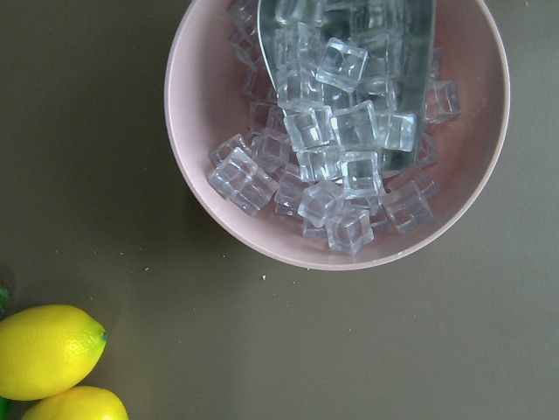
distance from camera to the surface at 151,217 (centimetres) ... 34.1
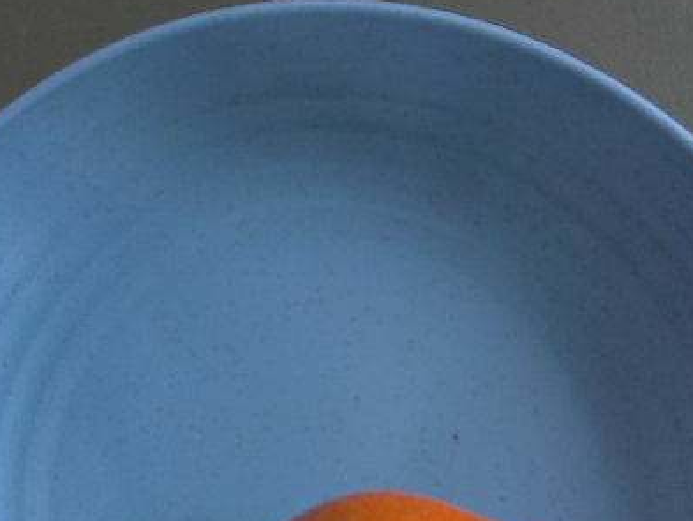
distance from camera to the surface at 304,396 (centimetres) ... 19.1
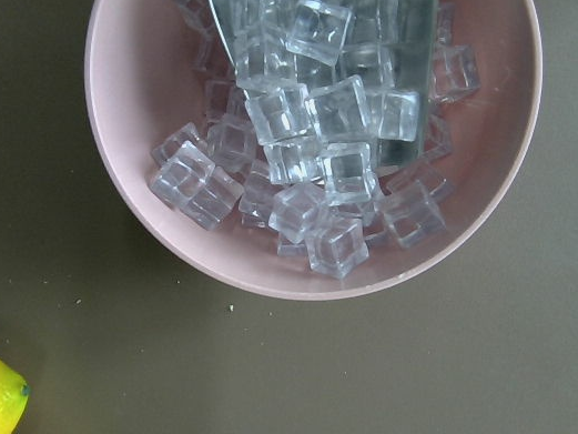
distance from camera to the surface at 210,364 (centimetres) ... 33.5
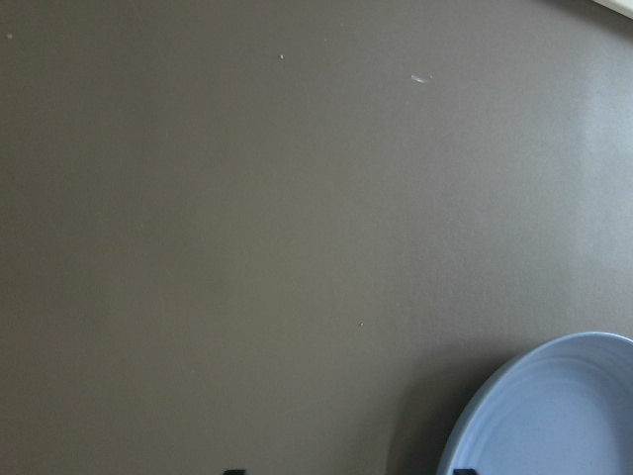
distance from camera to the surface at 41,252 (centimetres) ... 21.5
